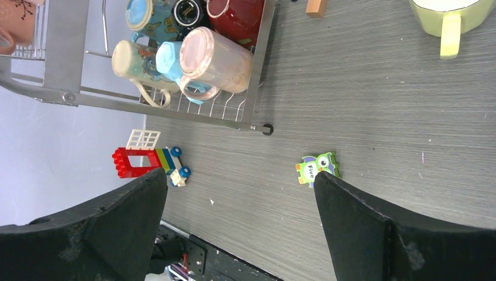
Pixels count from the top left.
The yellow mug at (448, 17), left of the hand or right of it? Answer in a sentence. The lateral correction needed for the yellow mug at (448, 17) is to the right.
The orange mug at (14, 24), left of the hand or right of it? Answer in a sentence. The lateral correction needed for the orange mug at (14, 24) is to the left.
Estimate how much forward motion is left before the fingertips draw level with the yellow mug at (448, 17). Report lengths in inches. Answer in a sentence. The fingertips would draw level with the yellow mug at (448, 17) after a forward move of 7.1 in.
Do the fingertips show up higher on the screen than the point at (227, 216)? Yes.
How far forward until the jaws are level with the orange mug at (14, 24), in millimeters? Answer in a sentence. The approach depth from the fingertips to the orange mug at (14, 24) is about 266 mm.
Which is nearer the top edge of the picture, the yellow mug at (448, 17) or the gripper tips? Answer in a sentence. The yellow mug at (448, 17) is nearer the top of the picture than the gripper tips.
